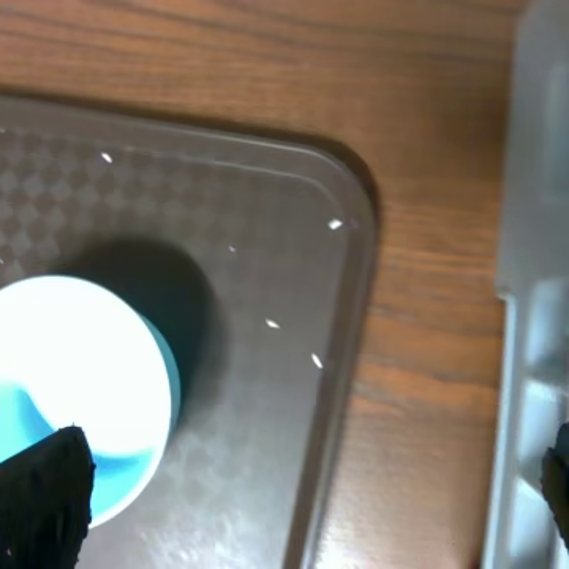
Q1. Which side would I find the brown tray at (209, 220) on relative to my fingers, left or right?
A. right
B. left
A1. B

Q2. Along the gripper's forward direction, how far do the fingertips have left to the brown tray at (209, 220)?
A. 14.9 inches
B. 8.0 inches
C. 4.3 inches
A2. B

